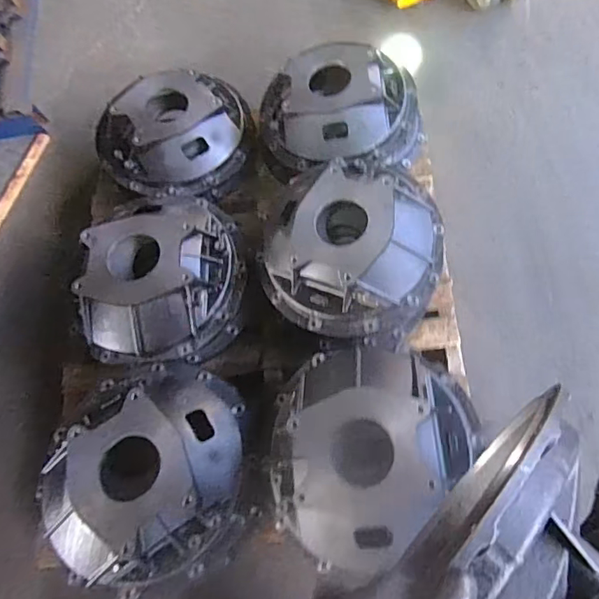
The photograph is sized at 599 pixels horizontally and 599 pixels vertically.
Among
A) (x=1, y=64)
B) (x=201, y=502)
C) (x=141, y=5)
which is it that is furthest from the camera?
(x=141, y=5)

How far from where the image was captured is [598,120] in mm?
1528

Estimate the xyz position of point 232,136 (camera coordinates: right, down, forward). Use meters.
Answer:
(-0.186, -0.471, 1.431)

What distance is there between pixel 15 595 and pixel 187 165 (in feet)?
3.696

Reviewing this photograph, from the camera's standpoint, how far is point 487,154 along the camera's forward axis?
1.510 metres

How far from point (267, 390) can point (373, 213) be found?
1.462 feet

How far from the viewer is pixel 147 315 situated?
1.152 metres

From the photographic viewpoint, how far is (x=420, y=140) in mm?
1452

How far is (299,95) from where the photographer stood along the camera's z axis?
1.320 metres

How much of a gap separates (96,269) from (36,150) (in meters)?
0.914

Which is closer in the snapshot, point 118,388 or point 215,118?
point 118,388

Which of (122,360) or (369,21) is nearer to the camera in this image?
(122,360)

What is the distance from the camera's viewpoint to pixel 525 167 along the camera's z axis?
1.478 meters

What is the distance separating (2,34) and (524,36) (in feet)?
6.037

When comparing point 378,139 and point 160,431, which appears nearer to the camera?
point 160,431

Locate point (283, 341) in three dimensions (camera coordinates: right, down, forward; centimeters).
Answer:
(-3.6, 10.7, 135.5)

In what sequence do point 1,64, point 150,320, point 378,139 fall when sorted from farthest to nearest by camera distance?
point 1,64
point 378,139
point 150,320

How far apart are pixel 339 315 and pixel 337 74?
657 millimetres

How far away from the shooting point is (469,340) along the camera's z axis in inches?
55.28

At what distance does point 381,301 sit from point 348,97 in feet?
1.861

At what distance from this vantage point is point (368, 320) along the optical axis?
3.641 ft

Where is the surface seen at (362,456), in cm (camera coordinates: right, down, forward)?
(12.1, 28.5, 94.7)

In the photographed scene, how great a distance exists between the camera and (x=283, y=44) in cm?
180.8
